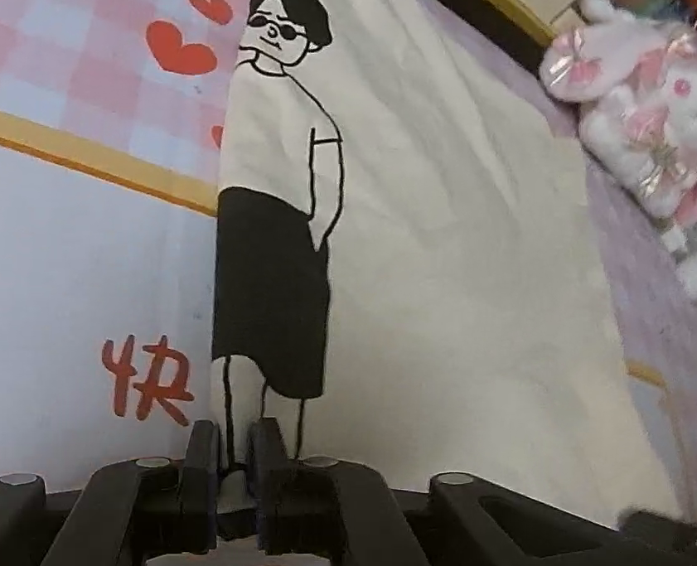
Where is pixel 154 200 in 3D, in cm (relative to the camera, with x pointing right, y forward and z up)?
(-6.6, 20.3, 2.8)

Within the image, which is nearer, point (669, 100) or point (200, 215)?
point (200, 215)

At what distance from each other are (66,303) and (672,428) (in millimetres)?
440

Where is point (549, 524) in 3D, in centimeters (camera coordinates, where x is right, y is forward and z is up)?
(3.1, 8.4, -3.5)

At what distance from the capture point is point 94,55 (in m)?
0.216

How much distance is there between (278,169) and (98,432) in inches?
4.51

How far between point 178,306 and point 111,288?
23mm

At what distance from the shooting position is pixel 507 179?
0.332 meters

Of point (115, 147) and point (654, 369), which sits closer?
point (115, 147)

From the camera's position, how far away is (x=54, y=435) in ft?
0.477

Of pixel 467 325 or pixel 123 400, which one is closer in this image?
pixel 123 400

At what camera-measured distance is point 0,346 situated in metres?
0.145

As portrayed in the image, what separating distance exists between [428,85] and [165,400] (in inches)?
9.00

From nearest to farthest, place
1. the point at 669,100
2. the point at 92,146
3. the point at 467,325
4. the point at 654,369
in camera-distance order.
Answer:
the point at 92,146 < the point at 467,325 < the point at 654,369 < the point at 669,100

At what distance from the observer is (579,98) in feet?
1.763

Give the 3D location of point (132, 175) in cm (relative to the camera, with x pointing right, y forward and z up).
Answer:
(-7.3, 20.1, 3.7)

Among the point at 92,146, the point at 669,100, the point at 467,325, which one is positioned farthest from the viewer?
the point at 669,100

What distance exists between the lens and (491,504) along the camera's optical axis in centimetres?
9.1

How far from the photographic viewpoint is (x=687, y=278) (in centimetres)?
60.7

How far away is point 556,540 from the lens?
81mm

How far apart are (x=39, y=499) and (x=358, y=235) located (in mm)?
167

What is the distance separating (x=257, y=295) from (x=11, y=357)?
0.076m

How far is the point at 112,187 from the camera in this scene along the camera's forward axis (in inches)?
7.61
